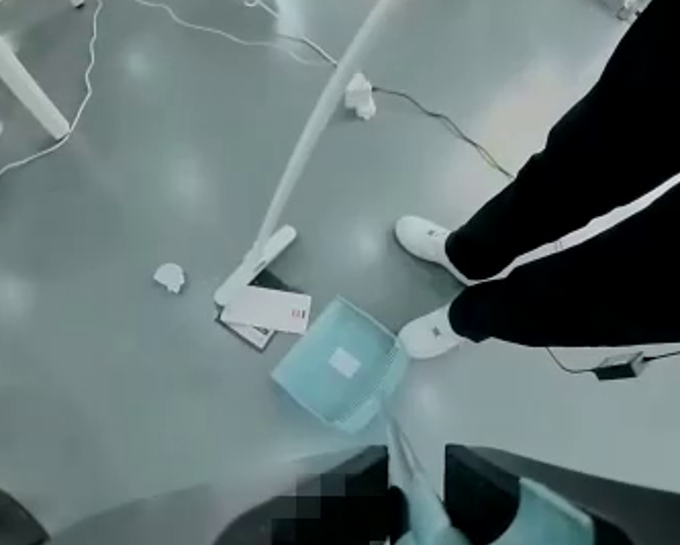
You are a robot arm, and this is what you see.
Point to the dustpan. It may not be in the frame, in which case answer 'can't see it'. (335, 364)
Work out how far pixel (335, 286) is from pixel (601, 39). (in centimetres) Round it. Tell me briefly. Around 219 centimeters, point to point.
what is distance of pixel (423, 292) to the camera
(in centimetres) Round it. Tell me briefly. Estimated at 78 centimeters.
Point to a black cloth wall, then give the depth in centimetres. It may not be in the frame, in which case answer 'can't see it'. can't see it
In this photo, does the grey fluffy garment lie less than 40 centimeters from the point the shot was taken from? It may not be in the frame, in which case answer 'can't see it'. can't see it
